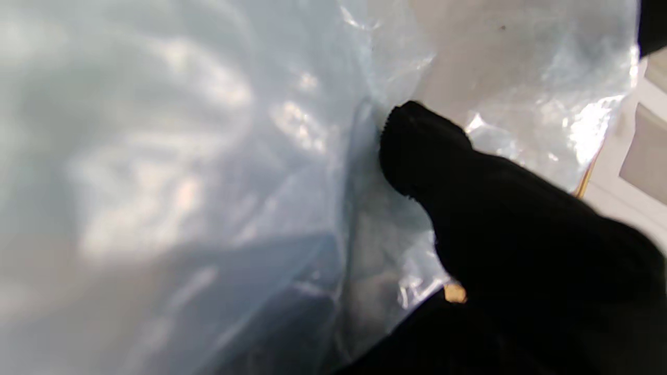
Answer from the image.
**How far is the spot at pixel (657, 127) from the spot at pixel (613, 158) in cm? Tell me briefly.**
About 15.9 centimeters apart.

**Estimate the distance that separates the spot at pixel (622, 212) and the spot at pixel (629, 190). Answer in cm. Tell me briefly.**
I'd say 5.1 centimeters.

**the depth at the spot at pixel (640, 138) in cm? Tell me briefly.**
54.8 centimeters, roughly.

